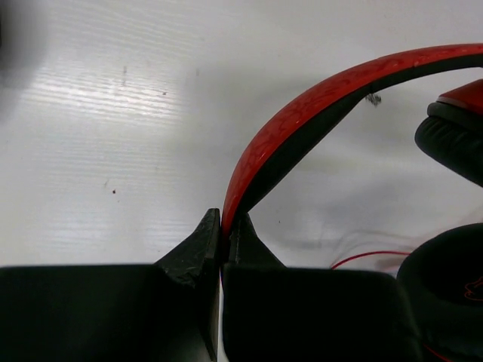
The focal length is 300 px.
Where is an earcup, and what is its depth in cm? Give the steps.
Pixel: (453, 145)
Opposite edges: (445, 166), (467, 127)
Apparent span = √((467 − 445)² + (166 − 127)²) = 45 px
Real span ≈ 1.8 cm
Depth = focal length × real span ÷ apparent span = 300 × 1.8 ÷ 45 = 12.0 cm
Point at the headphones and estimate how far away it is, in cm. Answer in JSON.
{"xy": [440, 277], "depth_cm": 15.4}
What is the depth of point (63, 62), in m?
0.25
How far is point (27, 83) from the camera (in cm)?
25.0
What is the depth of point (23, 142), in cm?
26.2
